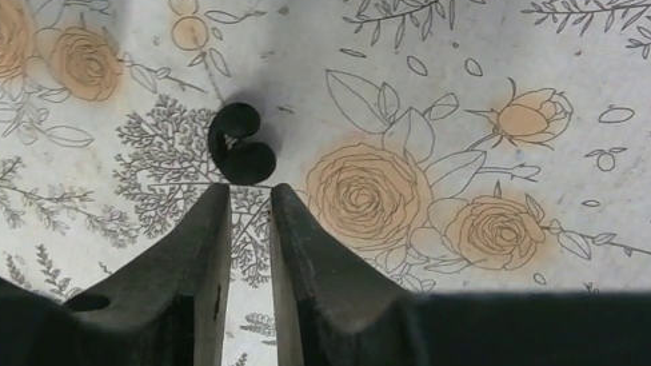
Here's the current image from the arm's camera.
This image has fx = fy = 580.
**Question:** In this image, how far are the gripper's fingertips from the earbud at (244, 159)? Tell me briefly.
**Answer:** The gap is 3.9cm.

